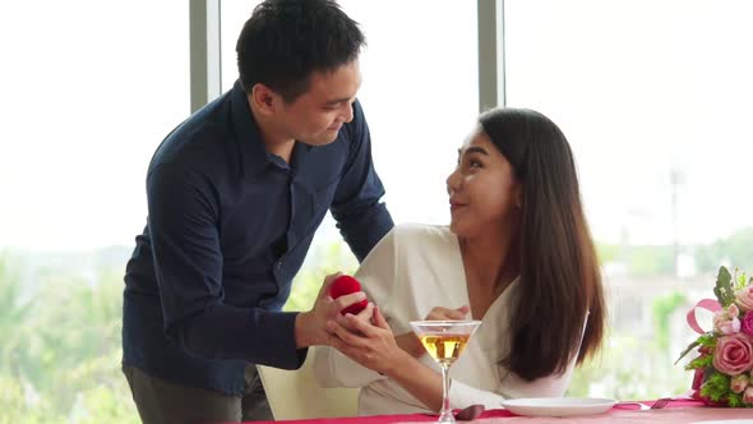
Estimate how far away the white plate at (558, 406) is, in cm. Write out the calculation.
Edges: (502, 405), (614, 405)
Physical size ≈ 18.9 cm
Apparent size = 614 - 502 = 112 px
Focal length ≈ 1230 px
Distance from the camera = focal length · physical size / apparent size = 1230 · 18.9 / 112 = 207.6 cm
